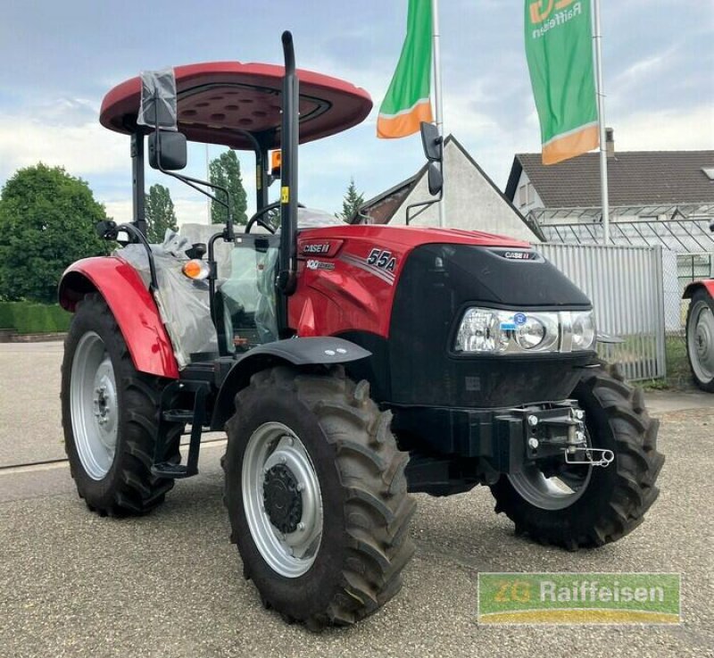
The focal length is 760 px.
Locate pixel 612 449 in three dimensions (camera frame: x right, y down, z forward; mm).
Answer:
(1230, 580, 3643)

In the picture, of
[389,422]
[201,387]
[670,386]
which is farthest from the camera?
[670,386]

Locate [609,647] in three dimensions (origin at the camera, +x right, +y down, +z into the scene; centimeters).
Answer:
(93, 118, 279)

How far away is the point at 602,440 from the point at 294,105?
217 cm

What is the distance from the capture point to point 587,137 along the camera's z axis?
1083 cm

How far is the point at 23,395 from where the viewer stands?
1081cm

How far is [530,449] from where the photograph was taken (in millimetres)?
3088

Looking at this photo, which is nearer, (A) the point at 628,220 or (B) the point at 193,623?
(B) the point at 193,623

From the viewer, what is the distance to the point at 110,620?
10.0 feet

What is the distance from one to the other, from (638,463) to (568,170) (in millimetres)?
32498

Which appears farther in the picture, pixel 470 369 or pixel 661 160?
pixel 661 160

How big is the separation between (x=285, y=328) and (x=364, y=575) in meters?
1.47

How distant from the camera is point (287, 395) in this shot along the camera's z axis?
3.00 m

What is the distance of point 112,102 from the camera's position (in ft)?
14.3

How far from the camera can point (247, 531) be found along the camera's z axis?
322 centimetres

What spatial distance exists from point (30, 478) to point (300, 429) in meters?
3.69

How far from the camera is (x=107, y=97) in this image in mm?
4410

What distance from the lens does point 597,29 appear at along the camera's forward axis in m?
11.2

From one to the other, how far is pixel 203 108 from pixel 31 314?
34706mm

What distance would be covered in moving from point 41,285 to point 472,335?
149ft

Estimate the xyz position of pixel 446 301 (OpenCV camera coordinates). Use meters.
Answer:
(0.37, -0.11, 3.14)

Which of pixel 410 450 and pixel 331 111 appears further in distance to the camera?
pixel 331 111

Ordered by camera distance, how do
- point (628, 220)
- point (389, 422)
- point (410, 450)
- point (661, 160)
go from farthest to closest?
point (661, 160), point (628, 220), point (410, 450), point (389, 422)
